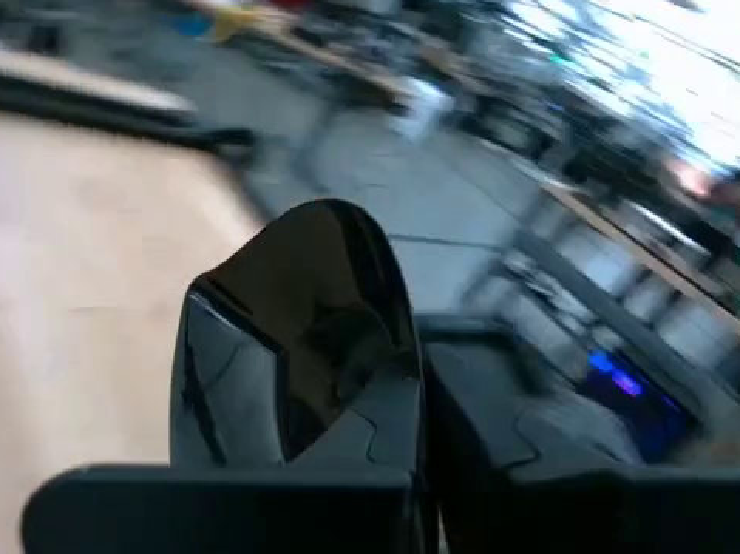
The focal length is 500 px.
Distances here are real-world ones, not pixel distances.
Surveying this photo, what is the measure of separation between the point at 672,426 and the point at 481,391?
2452 millimetres

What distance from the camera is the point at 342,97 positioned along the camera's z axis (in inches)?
119.31

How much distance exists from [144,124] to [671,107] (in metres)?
3.835

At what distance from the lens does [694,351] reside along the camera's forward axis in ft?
7.798

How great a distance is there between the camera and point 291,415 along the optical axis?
0.143m

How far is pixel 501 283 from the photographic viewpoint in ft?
10.209

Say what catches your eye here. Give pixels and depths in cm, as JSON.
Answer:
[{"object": "glossy black plate", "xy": [311, 346], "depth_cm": 14.0}]

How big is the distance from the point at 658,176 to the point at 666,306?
126.3cm

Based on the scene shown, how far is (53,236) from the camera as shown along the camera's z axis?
1.405 feet

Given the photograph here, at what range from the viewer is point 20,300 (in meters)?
0.362

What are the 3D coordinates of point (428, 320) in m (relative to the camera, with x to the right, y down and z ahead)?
(0.030, 0.023, 0.261)

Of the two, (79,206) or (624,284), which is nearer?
(79,206)

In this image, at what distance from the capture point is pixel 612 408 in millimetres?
2252

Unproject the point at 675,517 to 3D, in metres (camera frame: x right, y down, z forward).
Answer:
(0.022, 0.017, 0.035)

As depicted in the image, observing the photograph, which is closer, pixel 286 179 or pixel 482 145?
pixel 286 179

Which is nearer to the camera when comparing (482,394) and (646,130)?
(482,394)

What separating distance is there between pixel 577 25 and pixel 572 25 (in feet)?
0.111

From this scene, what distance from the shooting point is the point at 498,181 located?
4254 mm
